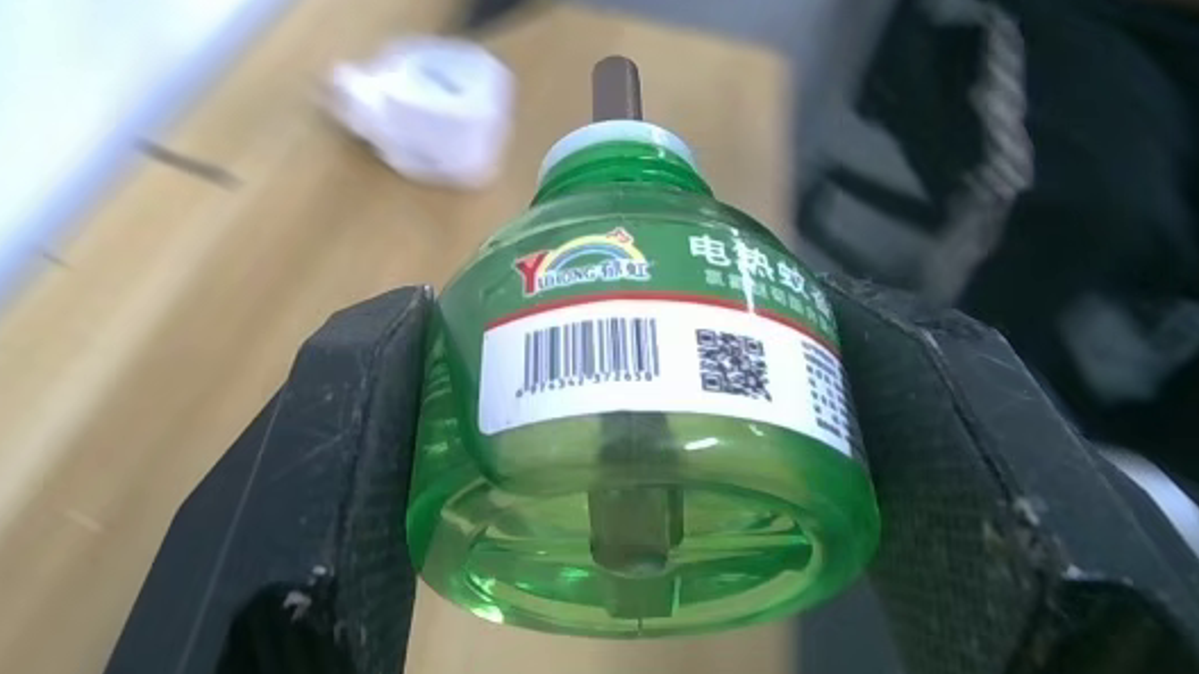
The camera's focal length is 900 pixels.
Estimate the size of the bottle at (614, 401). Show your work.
Real size ≈ 5.5 cm
Edges: (555, 146), (668, 634)
Apparent size = √((668 − 555)² + (634 − 146)²) = 501 px
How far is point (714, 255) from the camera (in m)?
0.08
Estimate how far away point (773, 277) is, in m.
0.08
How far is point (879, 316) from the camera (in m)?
0.08
